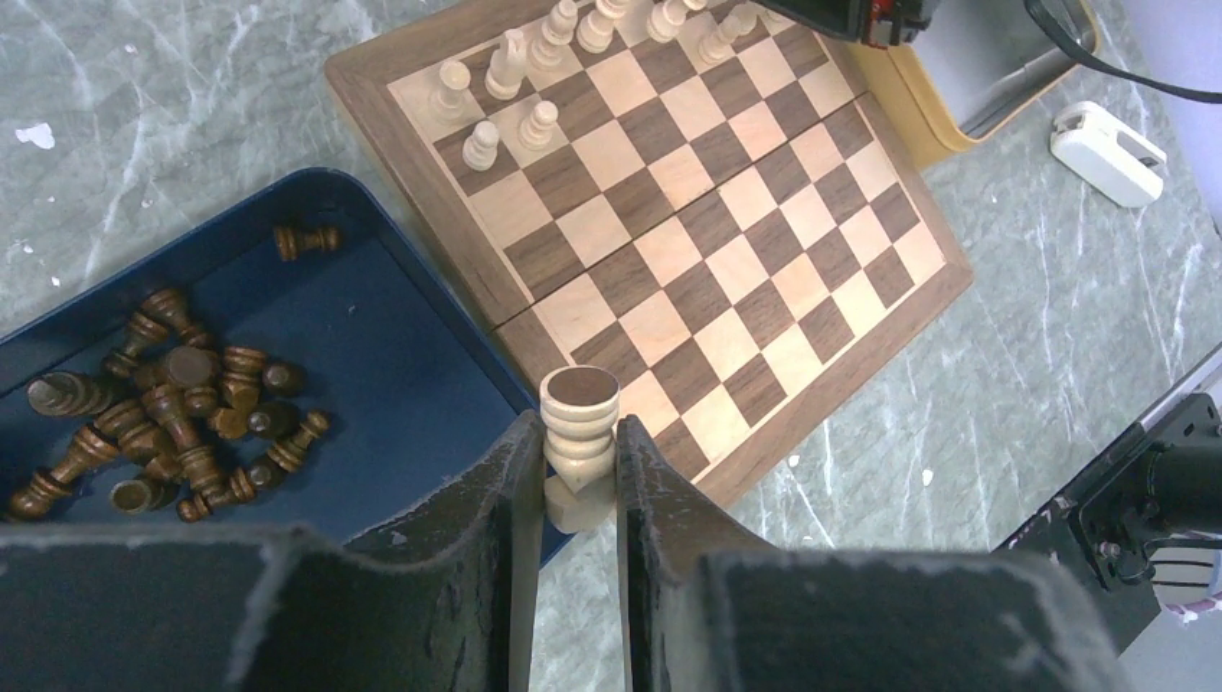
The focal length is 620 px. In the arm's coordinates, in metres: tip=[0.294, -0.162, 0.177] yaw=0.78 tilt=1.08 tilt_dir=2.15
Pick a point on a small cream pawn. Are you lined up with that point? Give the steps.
Small cream pawn: pixel (482, 143)
Spot straight below the gripper: (583, 422)
Gap right in the picture ≈ -0.011 m
Gap up in the picture ≈ 0.127 m
Picture right, in the arm's axes = (cos(yaw), sin(yaw)) = (cos(0.78), sin(0.78)) = (0.711, 0.703)
Picture up, in the arm's axes = (-sin(yaw), cos(yaw)) = (-0.703, 0.711)
Move = gap right × picture right + gap up × picture up = -0.011 × (0.711, 0.703) + 0.127 × (-0.703, 0.711) = (-0.097, 0.083) m
Goal = tip + move = (0.294, -0.162) + (-0.097, 0.083) = (0.197, -0.079) m
Length of the move = √((-0.097)² + 0.083²) = 0.128 m
Lined up (within 0.02 m)? 0.128 ≥ 0.02, so no
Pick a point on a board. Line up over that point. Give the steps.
Board: pixel (711, 251)
Spot straight below the gripper: (583, 422)
Gap right in the picture ≈ 0.118 m
Gap up in the picture ≈ 0.101 m
Picture right, in the arm's axes = (cos(yaw), sin(yaw)) = (cos(0.78), sin(0.78)) = (0.711, 0.703)
Picture up, in the arm's axes = (-sin(yaw), cos(yaw)) = (-0.703, 0.711)
Move = gap right × picture right + gap up × picture up = 0.118 × (0.711, 0.703) + 0.101 × (-0.703, 0.711) = (0.013, 0.155) m
Goal = tip + move = (0.294, -0.162) + (0.013, 0.155) = (0.307, -0.007) m
Length of the move = √(0.013² + 0.155²) = 0.156 m
Lined up before the move (within 0.02 m)? 0.156 ≥ 0.02, so no
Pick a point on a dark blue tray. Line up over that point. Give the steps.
Dark blue tray: pixel (349, 313)
Spot straight below the gripper: (583, 422)
Gap right in the picture ≈ -0.061 m
Gap up in the picture ≈ 0.055 m
Picture right, in the arm's axes = (cos(yaw), sin(yaw)) = (cos(0.78), sin(0.78)) = (0.711, 0.703)
Picture up, in the arm's axes = (-sin(yaw), cos(yaw)) = (-0.703, 0.711)
Move = gap right × picture right + gap up × picture up = -0.061 × (0.711, 0.703) + 0.055 × (-0.703, 0.711) = (-0.082, -0.004) m
Goal = tip + move = (0.294, -0.162) + (-0.082, -0.004) = (0.212, -0.166) m
Length of the move = √((-0.082)² + (-0.004)²) = 0.082 m
Lined up before the move (within 0.02 m)? 0.082 ≥ 0.02, so no
